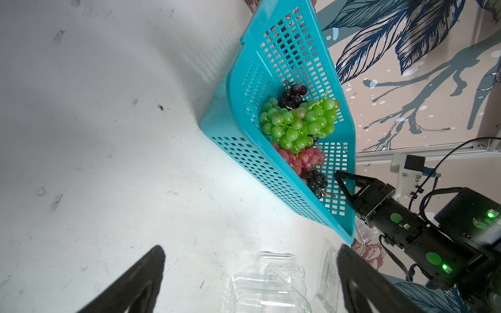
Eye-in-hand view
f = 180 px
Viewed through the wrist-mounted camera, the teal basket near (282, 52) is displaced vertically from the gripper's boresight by 0.096 metres up.
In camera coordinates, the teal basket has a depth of 0.319 metres.
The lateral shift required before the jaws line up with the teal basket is 0.060 metres right.
